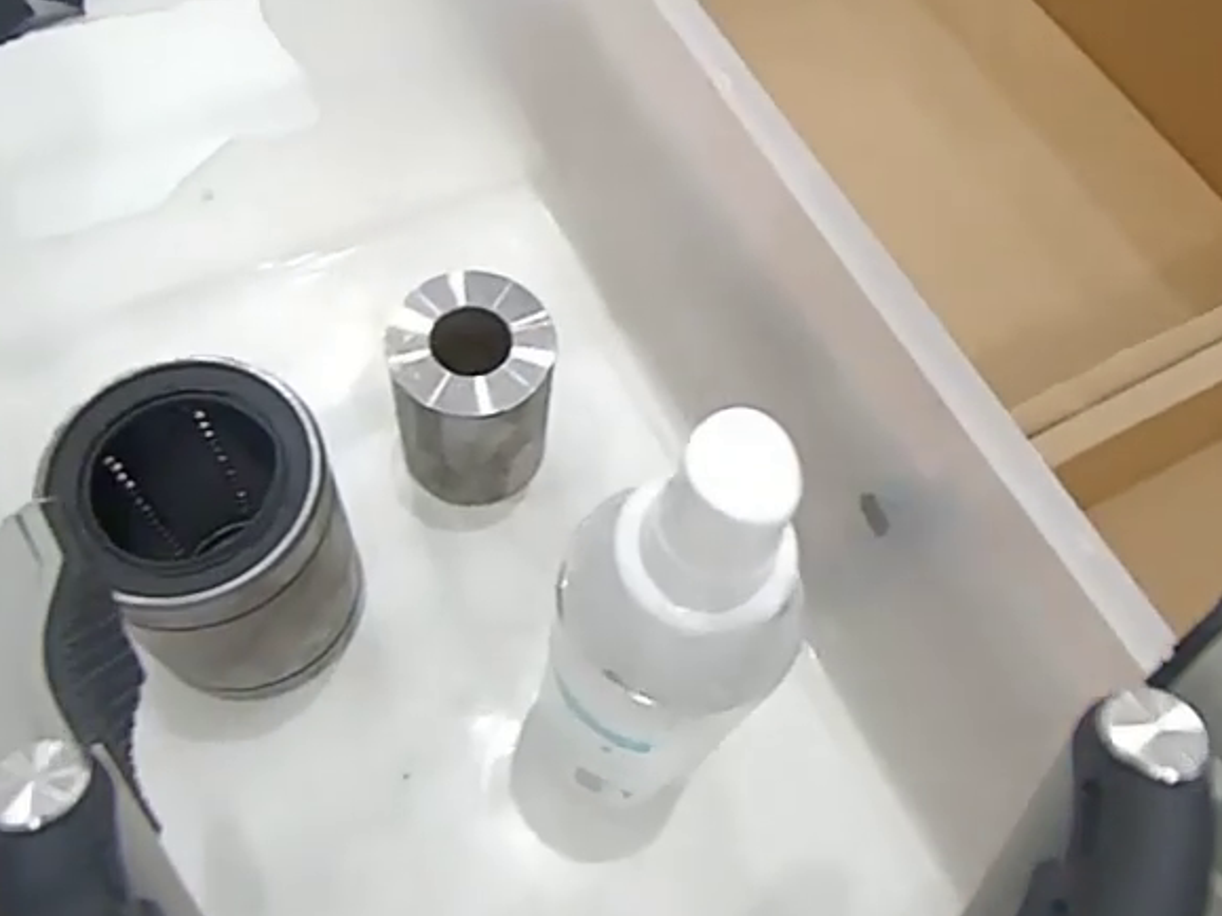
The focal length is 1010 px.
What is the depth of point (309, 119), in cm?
24.2
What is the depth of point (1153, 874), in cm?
7.4
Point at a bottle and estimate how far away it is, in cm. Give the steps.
Pixel: (663, 655)
Edges: (566, 551), (752, 709)
Apparent span = sqrt((752 - 566)^2 + (709 - 551)^2) = 244 px
Real span: about 3.6 cm
Depth = focal length * real span / apparent span = 1010 * 3.6 / 244 = 14.9 cm
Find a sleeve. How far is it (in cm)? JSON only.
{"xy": [465, 383], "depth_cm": 21.7}
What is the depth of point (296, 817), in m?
0.22
